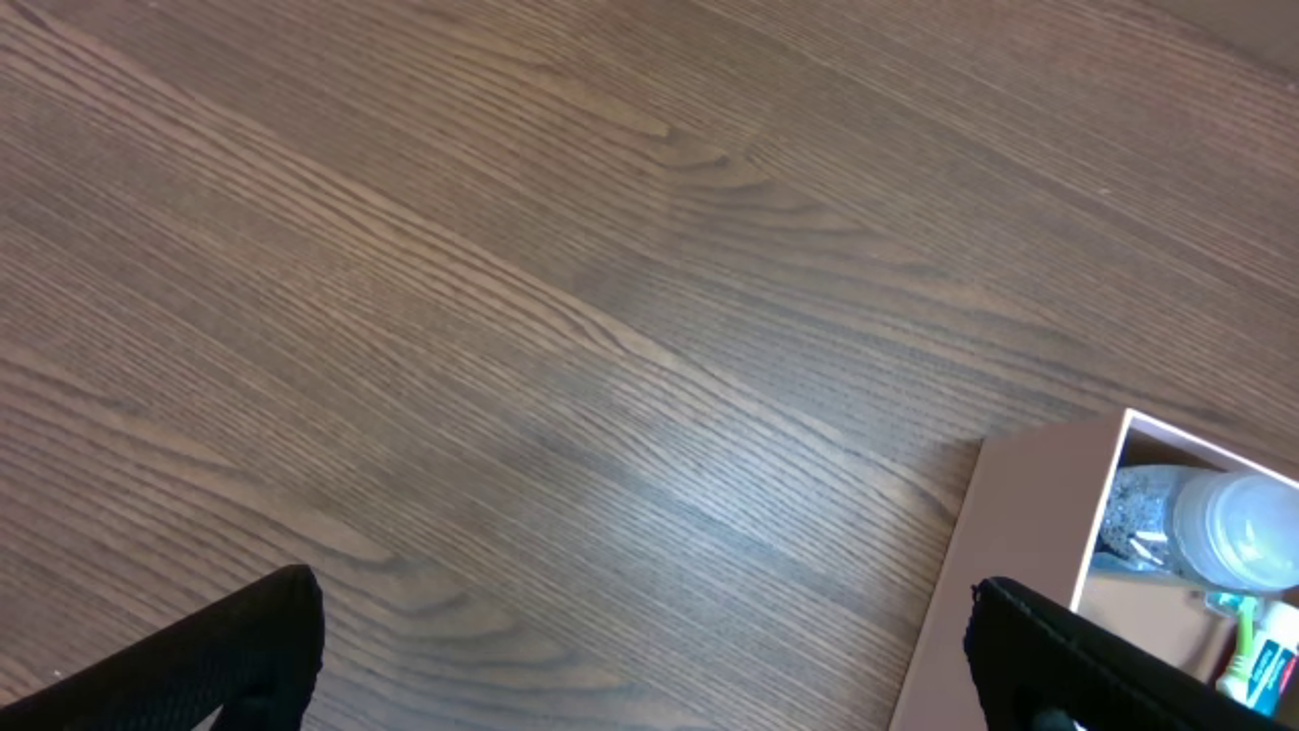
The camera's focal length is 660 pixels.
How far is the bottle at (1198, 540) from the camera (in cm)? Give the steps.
True size ≈ 4.3 cm
Endpoints: (1194, 583), (1206, 470)
Apparent size = √((1206 − 1194)² + (583 − 470)²) = 114 px
Distance = focal length × true size / apparent size = 660 × 4.3 / 114 = 24.9 cm
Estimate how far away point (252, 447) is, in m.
0.333
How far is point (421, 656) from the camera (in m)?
0.318
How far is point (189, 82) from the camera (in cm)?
37.5
